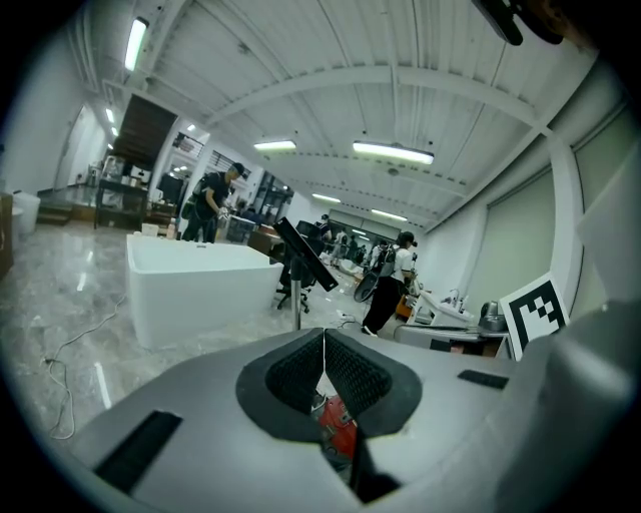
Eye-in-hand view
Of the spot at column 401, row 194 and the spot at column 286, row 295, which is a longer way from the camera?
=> spot at column 401, row 194
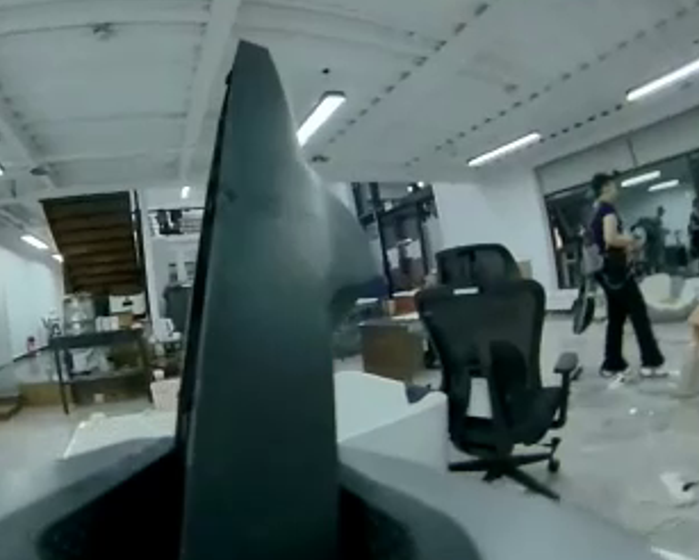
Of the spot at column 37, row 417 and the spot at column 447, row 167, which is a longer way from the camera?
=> spot at column 447, row 167
